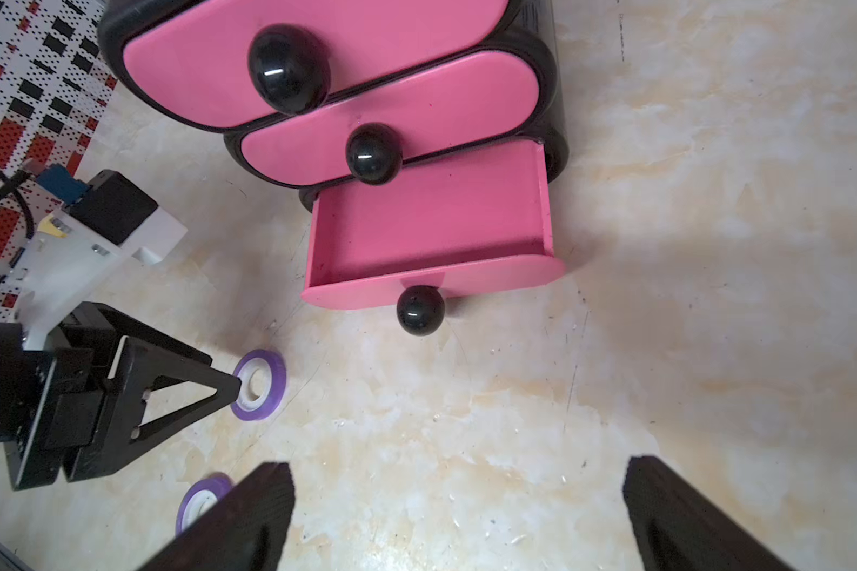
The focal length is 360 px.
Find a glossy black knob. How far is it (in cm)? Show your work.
Pixel: (290, 72)
Edge pixels: (251, 77), (327, 62)
Span in pixels = √((327 − 251)² + (77 − 62)²) = 77 px
Actual span ≈ 3.0 cm
Distance = focal length × actual span / span in pixels = 360 × 3.0 / 77 = 14.0 cm
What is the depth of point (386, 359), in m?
0.274
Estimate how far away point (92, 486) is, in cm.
35.2
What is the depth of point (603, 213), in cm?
24.4
